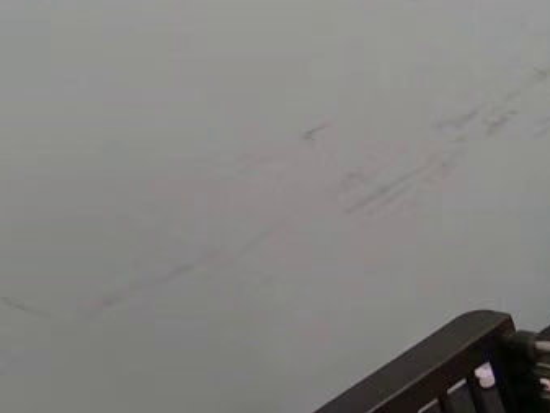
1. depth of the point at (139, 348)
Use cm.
44.4
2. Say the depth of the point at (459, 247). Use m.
0.568
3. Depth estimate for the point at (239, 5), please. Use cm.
42.0
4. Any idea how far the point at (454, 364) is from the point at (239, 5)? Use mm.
264
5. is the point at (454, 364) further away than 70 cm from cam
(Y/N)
N
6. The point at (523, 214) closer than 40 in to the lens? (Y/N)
Y
